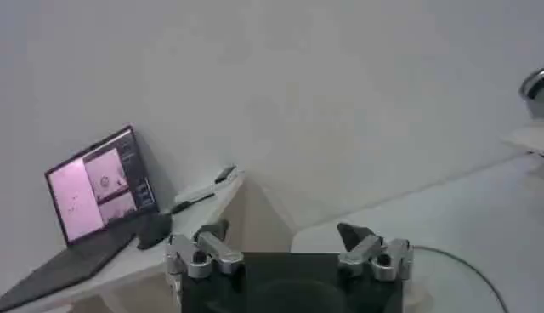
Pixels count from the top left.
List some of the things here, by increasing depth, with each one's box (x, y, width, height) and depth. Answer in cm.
- black computer mouse: [138, 214, 34, 36]; 54.9 cm
- black laptop: [0, 126, 158, 186]; 83.2 cm

